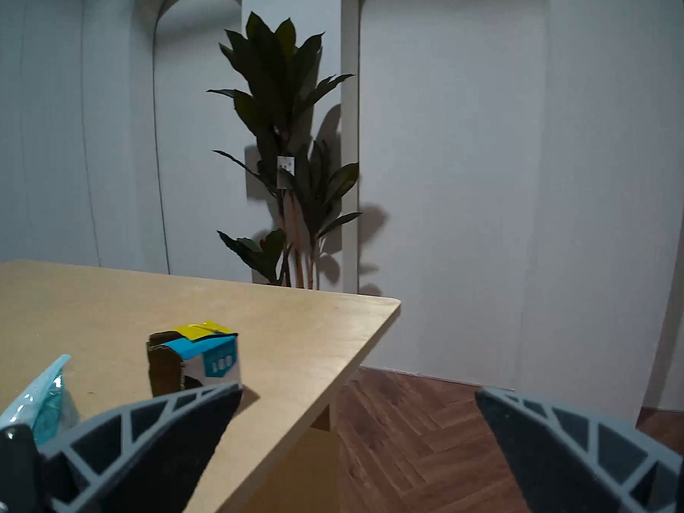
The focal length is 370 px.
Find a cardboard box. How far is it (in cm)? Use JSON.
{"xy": [191, 356], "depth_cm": 24.5}
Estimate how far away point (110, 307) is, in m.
0.53
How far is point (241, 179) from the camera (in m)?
1.94
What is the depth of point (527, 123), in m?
1.40
